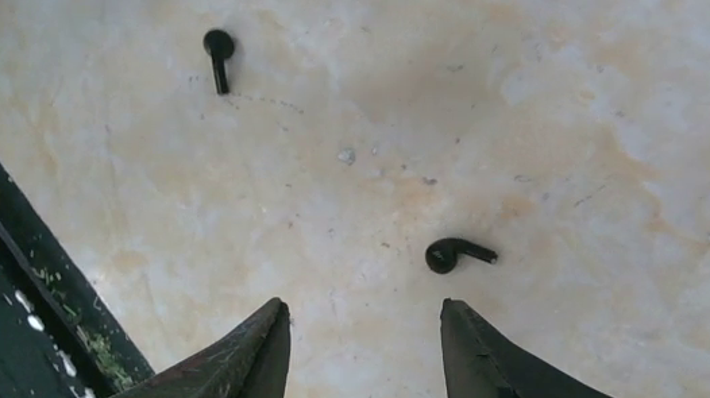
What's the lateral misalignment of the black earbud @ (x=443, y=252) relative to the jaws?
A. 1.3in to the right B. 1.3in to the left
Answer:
A
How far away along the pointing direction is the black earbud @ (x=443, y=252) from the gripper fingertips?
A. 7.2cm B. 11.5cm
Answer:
A
